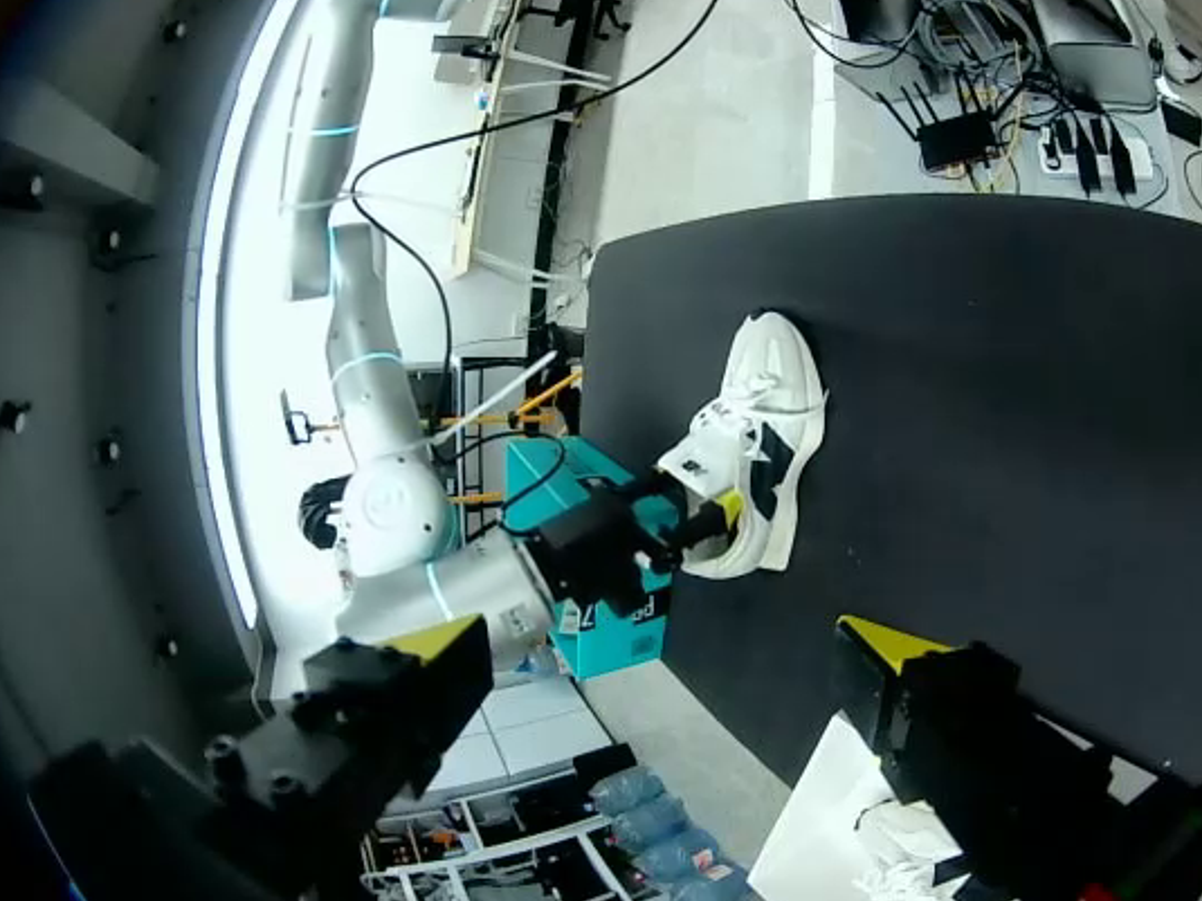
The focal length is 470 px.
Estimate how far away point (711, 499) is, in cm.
45.8
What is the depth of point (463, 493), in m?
2.941
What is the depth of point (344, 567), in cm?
299.9
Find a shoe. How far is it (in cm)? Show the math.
Location: (747, 448)
Edges: (705, 576), (778, 316)
Apparent size = √((778 - 705)² + (576 - 316)²) = 270 px
Physical size ≈ 28.1 cm
Distance from the camera = focal length · physical size / apparent size = 470 · 28.1 / 270 = 48.9 cm
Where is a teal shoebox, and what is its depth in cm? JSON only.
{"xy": [596, 639], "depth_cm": 67.9}
